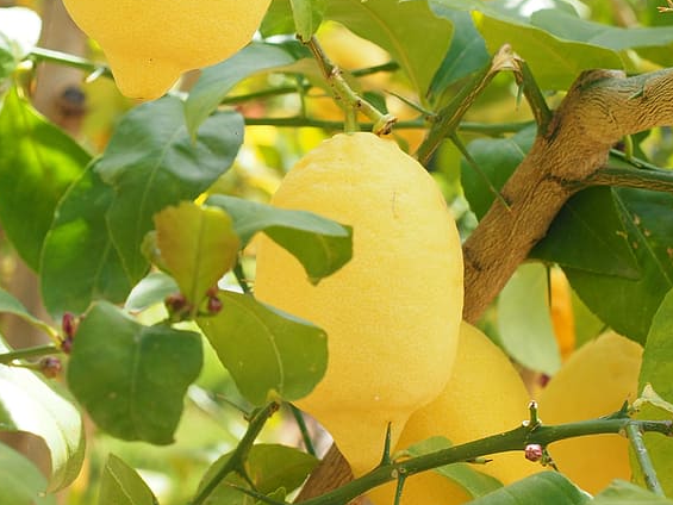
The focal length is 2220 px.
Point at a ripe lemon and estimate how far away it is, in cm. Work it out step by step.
Position in the image: (373, 288)
Edge pixels: (361, 132), (379, 461)
Size in the image = √((379 − 361)² + (461 − 132)²) = 329 px
Actual size ≈ 10.1 cm
Depth = focal length × actual size ÷ size in the image = 2220 × 10.1 ÷ 329 = 68.2 cm
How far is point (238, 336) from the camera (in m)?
0.625
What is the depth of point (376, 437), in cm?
69.0
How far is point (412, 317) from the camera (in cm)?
67.1
